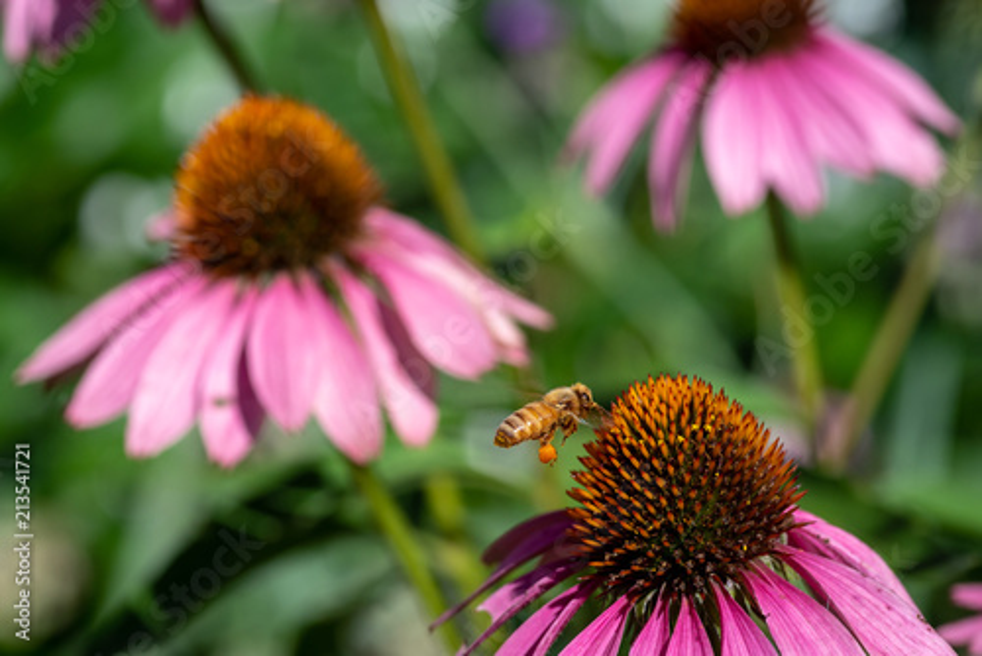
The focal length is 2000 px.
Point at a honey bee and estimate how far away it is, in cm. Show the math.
Position in the image: (552, 419)
Endpoints: (495, 440), (596, 403)
Apparent span = √((596 − 495)² + (440 − 403)²) = 108 px
Real span ≈ 1.4 cm
Depth = focal length × real span ÷ apparent span = 2000 × 1.4 ÷ 108 = 25.9 cm
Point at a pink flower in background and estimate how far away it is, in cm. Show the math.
Position in the image: (285, 305)
Endpoints: (22, 368), (545, 313)
Apparent span = √((545 − 22)² + (368 − 313)²) = 526 px
Real span ≈ 7.5 cm
Depth = focal length × real span ÷ apparent span = 2000 × 7.5 ÷ 526 = 28.5 cm
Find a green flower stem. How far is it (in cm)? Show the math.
Position in the image: (796, 307)
Endpoints: (772, 195), (814, 444)
Apparent span = √((814 − 772)² + (444 − 195)²) = 253 px
Real span ≈ 3.9 cm
Depth = focal length × real span ÷ apparent span = 2000 × 3.9 ÷ 253 = 30.8 cm
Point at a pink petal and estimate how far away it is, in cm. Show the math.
Position in the image: (344, 382)
Endpoints: (311, 279), (366, 462)
Apparent span = √((366 − 311)² + (462 − 279)²) = 191 px
Real span ≈ 2.6 cm
Depth = focal length × real span ÷ apparent span = 2000 × 2.6 ÷ 191 = 27.2 cm
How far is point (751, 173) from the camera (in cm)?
29.8
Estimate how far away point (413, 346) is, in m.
0.284
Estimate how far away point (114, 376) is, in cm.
27.5
